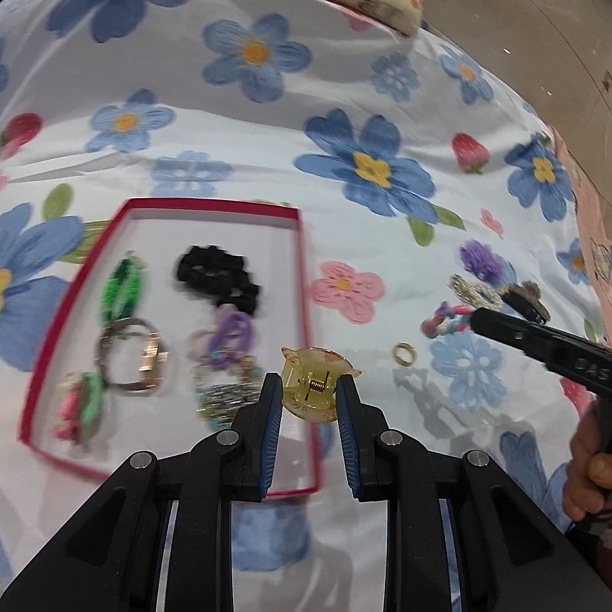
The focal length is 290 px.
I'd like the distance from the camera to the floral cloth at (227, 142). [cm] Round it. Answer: Roughly 38 cm.
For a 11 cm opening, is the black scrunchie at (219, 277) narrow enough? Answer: Yep
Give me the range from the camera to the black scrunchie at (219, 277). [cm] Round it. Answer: About 24 cm.
